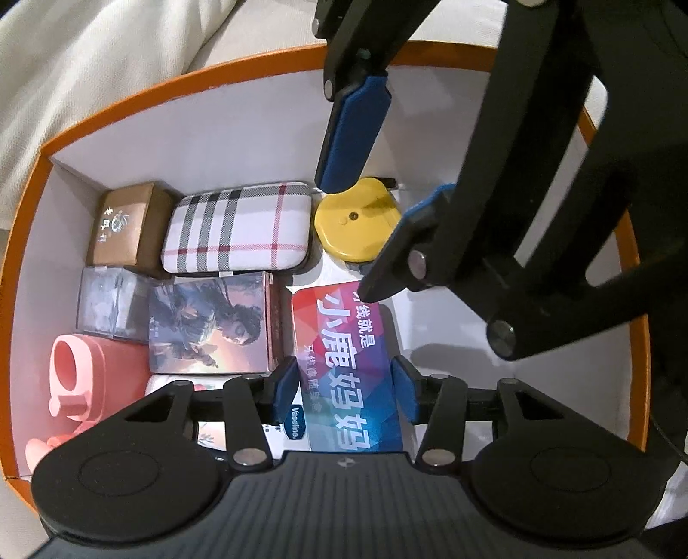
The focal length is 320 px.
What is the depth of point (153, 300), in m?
0.179
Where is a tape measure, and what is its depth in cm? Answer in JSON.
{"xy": [355, 224], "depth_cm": 16.8}
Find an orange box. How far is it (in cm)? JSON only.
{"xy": [112, 108], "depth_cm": 10.9}
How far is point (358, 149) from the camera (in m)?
0.114
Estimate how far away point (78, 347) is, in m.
0.128
